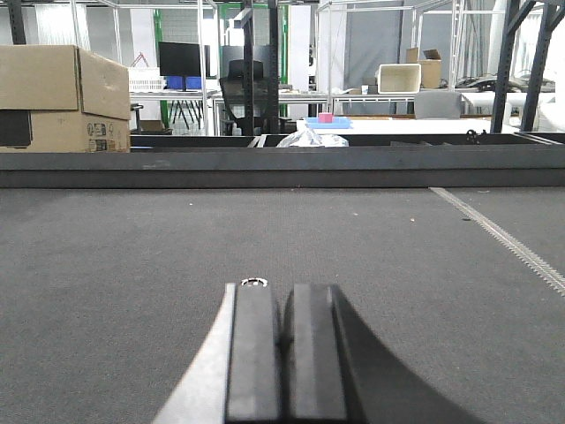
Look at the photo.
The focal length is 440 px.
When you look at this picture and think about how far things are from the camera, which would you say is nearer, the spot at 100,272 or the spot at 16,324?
the spot at 16,324
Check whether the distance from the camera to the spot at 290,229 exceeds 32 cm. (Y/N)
Y
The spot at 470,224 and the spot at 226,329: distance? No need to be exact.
66 cm
